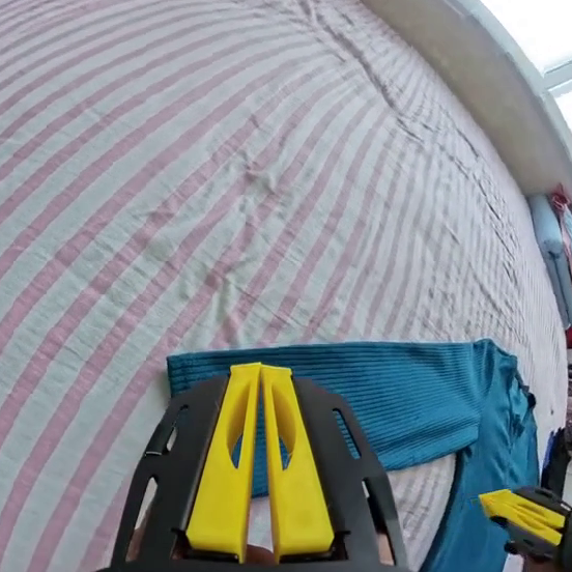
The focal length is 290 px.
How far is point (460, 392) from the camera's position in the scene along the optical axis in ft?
1.305

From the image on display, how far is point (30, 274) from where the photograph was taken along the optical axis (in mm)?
157

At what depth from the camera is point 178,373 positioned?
0.196 metres

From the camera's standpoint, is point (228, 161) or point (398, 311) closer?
point (228, 161)

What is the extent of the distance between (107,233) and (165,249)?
0.047 m

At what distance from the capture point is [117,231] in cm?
20.2

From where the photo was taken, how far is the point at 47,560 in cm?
9.2

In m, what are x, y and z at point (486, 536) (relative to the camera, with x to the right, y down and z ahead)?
(0.451, 0.470, 0.375)

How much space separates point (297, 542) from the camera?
4.8 cm

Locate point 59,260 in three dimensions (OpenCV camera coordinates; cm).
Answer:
(-15.8, -2.8, 17.2)

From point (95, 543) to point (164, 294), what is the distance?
0.197m

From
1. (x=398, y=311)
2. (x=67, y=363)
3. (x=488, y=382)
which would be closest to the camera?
(x=67, y=363)

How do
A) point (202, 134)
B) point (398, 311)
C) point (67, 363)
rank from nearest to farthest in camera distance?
1. point (67, 363)
2. point (202, 134)
3. point (398, 311)

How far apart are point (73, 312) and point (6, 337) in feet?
0.169

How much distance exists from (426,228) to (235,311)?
14.95 inches

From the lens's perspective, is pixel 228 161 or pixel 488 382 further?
pixel 488 382

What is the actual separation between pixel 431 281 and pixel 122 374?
0.436 metres

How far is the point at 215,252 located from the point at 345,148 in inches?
10.62

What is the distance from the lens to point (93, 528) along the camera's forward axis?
0.124m

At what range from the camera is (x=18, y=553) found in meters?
0.082

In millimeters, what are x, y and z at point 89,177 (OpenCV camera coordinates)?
(-150, -96, 198)

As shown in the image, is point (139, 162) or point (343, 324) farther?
point (343, 324)

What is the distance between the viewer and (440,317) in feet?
1.400
